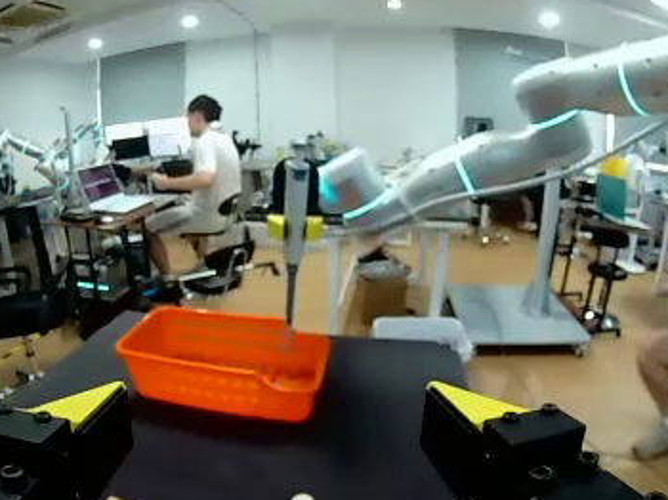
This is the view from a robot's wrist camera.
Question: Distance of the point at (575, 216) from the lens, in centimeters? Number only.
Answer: 219.9

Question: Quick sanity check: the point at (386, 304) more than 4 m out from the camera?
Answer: No.

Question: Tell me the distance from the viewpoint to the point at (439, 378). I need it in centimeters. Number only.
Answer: 62.0

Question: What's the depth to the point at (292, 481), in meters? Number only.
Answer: 0.412

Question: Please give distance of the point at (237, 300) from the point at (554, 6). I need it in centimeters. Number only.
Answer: 416.0

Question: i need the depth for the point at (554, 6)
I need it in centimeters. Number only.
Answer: 318.6

